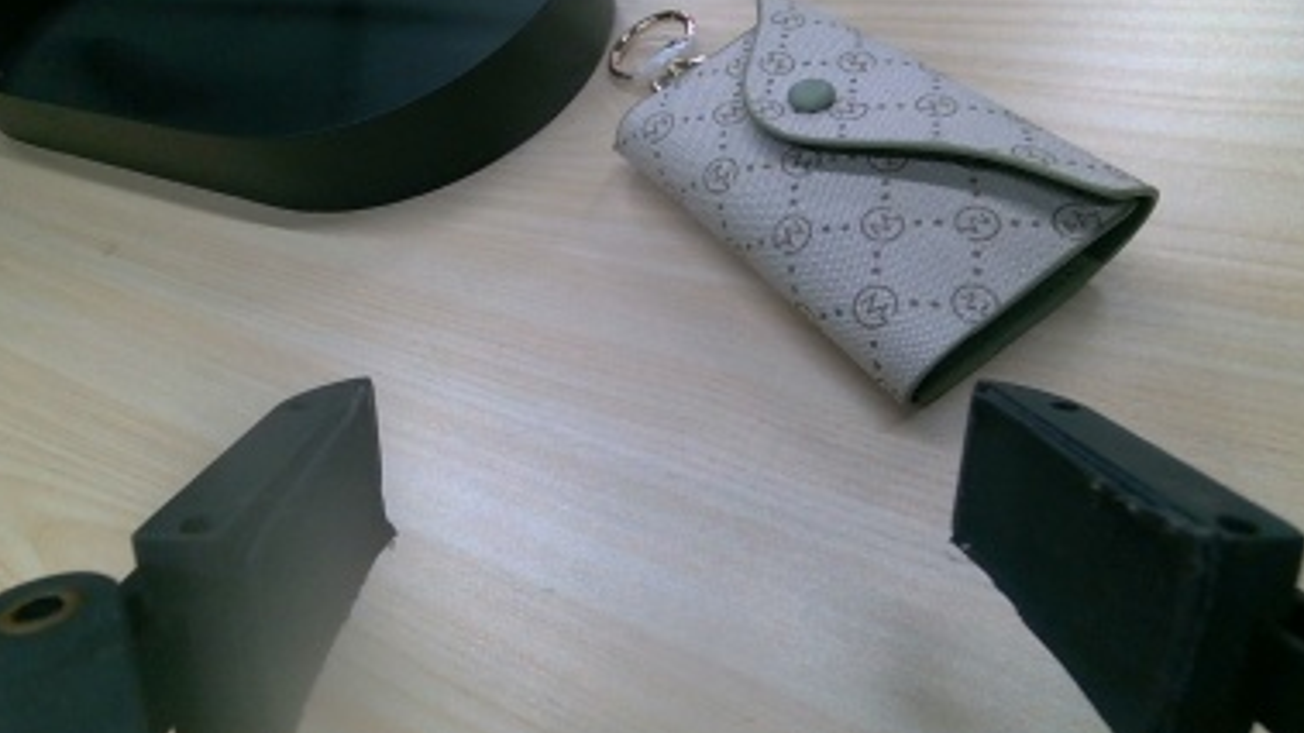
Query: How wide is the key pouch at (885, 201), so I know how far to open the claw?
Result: roughly 60 mm
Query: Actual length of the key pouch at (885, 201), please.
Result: roughly 101 mm
